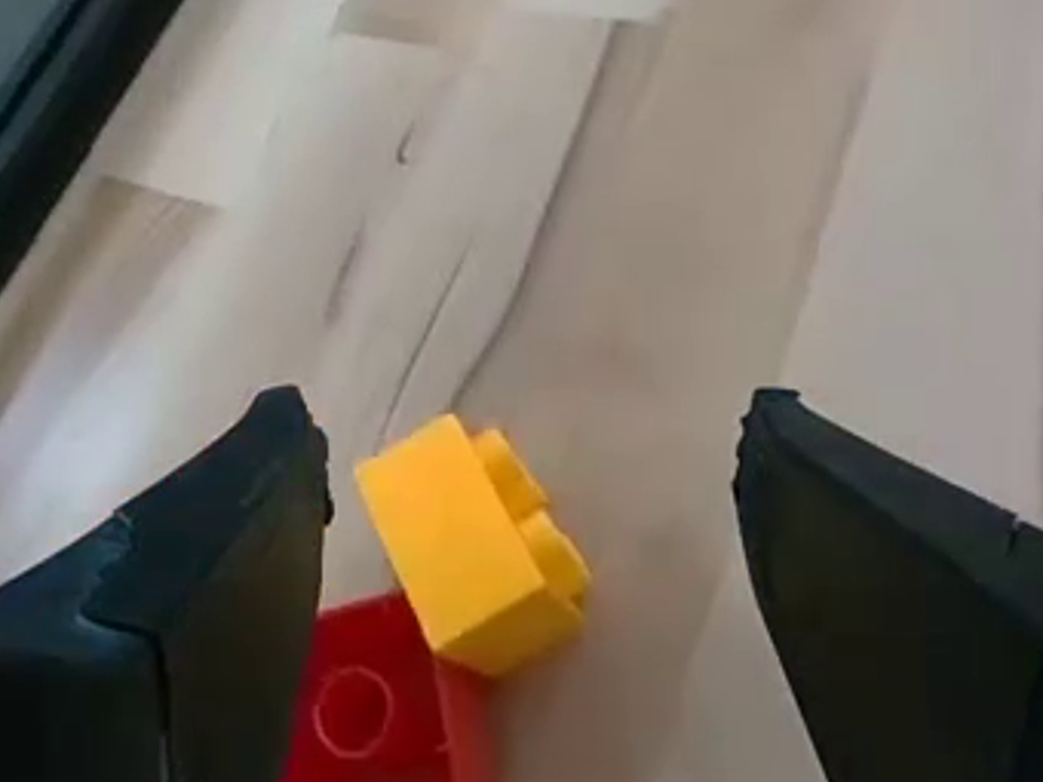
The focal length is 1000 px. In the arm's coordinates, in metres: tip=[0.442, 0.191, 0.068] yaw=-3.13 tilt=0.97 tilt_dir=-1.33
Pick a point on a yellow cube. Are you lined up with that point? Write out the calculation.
Yellow cube: at (473, 544)
Spot straight below the gripper: (644, 599)
Gap right in the image ~ -0.020 m
Gap up in the image ~ 0.001 m
Image right, in the arm's axes = (cos(yaw), sin(yaw)) = (cos(-3.13), sin(-3.13)) = (-1.000, -0.012)
Image up, in the arm's axes = (-sin(yaw), cos(yaw)) = (0.012, -1.000)
Move = gap right * image right + gap up * image up = -0.020 * (-1.000, -0.012) + 0.001 * (0.012, -1.000) = (0.020, -0.001) m
New position = tip + move = (0.442, 0.191) + (0.020, -0.001) = (0.462, 0.190) m
Length of the move = sqrt(0.020**2 + (-0.001)**2) = 0.02002 m
Lined up (within 0.02 m)? 0.02002 >= 0.02, so no
